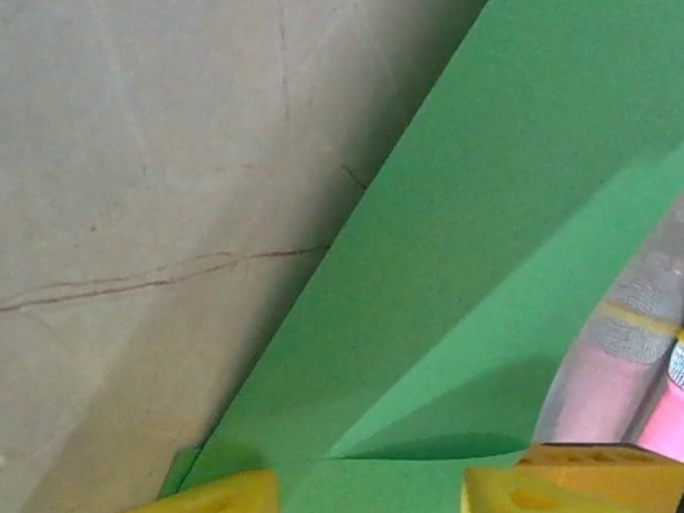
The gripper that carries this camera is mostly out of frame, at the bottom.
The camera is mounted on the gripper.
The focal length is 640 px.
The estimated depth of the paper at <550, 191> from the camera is eleven centimetres.
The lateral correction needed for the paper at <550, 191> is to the right.
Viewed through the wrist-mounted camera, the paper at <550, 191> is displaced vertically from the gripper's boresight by three centimetres up.
